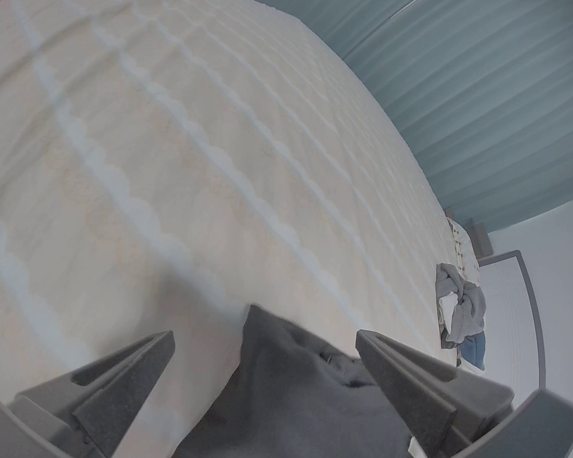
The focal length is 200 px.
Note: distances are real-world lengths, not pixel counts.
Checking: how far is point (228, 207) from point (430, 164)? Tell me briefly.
~1577 millimetres
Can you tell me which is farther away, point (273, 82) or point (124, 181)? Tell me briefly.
The more distant is point (273, 82).
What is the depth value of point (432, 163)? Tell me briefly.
Estimated at 1219 millimetres.
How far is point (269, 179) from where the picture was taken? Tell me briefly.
About 176 millimetres.
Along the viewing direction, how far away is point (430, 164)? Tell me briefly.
Looks like 1225 millimetres.
